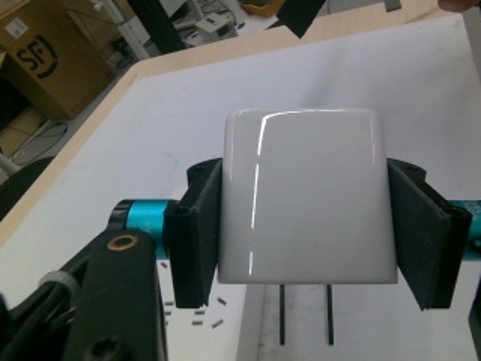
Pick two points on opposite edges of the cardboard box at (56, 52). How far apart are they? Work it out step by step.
Real size ≈ 57.5 cm
Opposite edges: (13, 85), (80, 34)
Apparent size = √((80 - 13)² + (85 - 34)²) = 84 px
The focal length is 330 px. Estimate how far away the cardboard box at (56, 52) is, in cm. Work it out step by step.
Distance = focal length · real size / apparent size = 330 · 57.5 / 84 = 225.9 cm
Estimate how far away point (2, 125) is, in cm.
213.9
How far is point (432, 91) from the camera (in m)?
0.31
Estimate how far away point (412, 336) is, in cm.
18.6
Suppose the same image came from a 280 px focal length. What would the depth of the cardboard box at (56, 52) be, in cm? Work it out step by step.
Distance = focal length · real size / apparent size = 280 · 57.5 / 84 = 191.7 cm
